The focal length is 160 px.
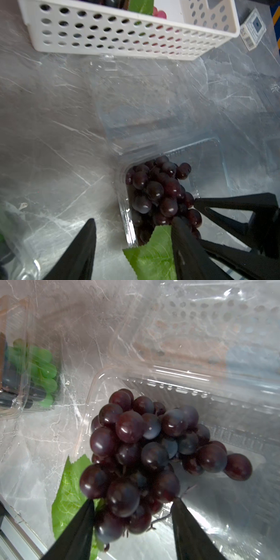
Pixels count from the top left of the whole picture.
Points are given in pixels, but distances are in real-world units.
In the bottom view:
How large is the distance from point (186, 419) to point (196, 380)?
0.188 ft

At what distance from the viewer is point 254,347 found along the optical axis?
14.4cm

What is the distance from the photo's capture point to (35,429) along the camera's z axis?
0.773ft

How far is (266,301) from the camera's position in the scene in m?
0.143

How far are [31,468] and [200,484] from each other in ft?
0.766

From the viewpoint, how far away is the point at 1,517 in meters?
0.242

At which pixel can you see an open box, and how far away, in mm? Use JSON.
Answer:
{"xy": [278, 486], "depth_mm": 130}

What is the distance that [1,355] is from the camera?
0.528ft

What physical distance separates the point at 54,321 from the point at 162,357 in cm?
19.3

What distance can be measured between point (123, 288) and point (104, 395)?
132 millimetres

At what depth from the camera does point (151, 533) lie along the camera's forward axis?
160 mm

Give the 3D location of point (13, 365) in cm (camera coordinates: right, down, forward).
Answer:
(-13.8, -5.5, 16.5)

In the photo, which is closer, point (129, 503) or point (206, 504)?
point (129, 503)

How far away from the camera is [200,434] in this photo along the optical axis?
0.129 metres

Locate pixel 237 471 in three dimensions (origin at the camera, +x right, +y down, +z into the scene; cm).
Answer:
(7.2, 3.5, 12.1)

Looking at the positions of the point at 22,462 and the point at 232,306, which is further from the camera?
the point at 22,462

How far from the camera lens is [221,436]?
0.481 ft

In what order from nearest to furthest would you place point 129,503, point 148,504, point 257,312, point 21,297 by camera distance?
1. point 129,503
2. point 148,504
3. point 257,312
4. point 21,297
